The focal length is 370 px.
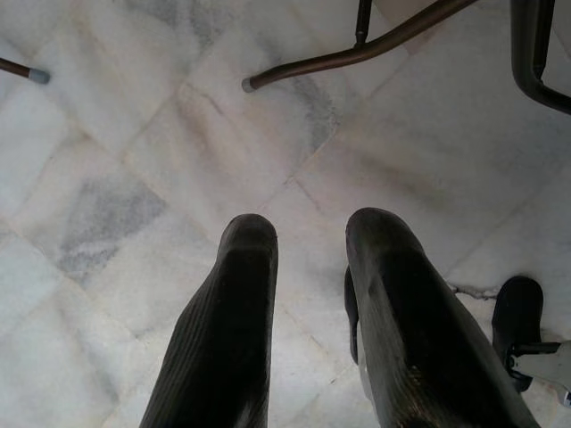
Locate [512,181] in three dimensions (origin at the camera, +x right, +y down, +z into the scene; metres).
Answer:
(0.382, -0.055, 0.615)

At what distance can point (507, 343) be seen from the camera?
603 millimetres

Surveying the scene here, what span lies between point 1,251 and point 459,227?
2.830 feet

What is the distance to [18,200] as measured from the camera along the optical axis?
0.703m

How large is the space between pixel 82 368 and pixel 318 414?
0.453 metres

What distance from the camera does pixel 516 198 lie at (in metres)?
0.614

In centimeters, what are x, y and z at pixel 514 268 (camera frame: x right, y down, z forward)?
(38.4, 9.4, 61.4)

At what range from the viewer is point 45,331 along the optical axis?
27.50 inches

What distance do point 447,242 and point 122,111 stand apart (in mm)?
638

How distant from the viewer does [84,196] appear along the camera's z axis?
0.689 metres

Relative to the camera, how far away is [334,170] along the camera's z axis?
646 millimetres

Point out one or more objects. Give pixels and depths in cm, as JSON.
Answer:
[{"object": "floor", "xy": [135, 133], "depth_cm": 68.0}]

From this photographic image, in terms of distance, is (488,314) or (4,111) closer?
(488,314)

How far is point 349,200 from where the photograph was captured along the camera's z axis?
0.643 m

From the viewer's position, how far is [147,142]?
0.677 m

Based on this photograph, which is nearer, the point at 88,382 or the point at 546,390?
the point at 546,390

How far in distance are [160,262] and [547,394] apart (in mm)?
713
